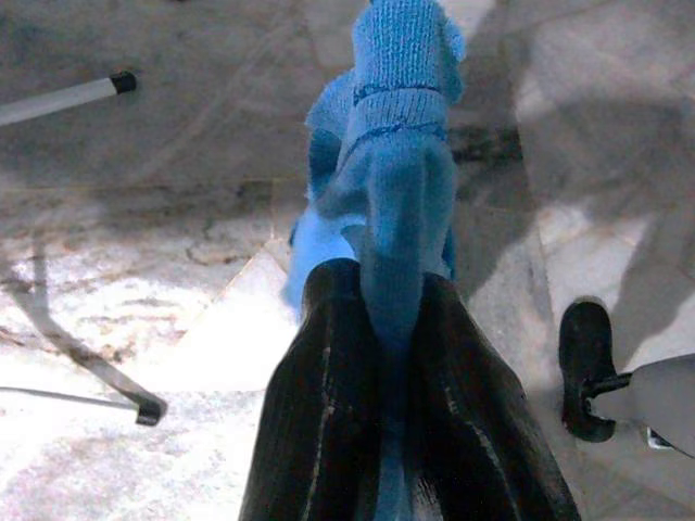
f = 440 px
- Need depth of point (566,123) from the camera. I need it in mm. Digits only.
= 636
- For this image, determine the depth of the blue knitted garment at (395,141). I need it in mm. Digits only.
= 75
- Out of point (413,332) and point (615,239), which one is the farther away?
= point (615,239)
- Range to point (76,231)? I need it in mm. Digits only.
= 639
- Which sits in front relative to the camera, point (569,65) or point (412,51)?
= point (412,51)
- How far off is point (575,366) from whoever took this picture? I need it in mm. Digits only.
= 598
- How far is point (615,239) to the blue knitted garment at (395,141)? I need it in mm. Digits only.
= 670
